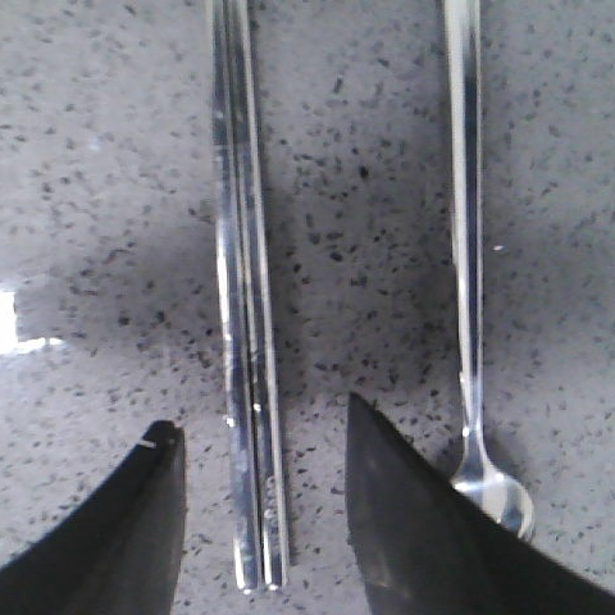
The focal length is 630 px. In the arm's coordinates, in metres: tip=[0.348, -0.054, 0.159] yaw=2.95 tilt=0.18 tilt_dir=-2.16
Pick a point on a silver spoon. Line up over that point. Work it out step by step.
Silver spoon: pixel (469, 282)
Where the gripper would land: (259, 387)
Offset right in the image ≈ 0.052 m
Offset up in the image ≈ 0.024 m
Image right, in the arm's axes = (cos(yaw), sin(yaw)) = (cos(2.95), sin(2.95)) = (-0.982, 0.190)
Image up, in the arm's axes = (-sin(yaw), cos(yaw)) = (-0.190, -0.982)
Move = offset right × image right + offset up × image up = 0.052 × (-0.982, 0.190) + 0.024 × (-0.190, -0.982) = (-0.056, -0.014) m
New position = tip + move = (0.348, -0.054) + (-0.056, -0.014) = (0.292, -0.068) m
Distance to move = √((-0.056)² + (-0.014)²) = 0.058 m
Lined up to begin with (within 0.02 m)? 0.058 ≥ 0.02, so no
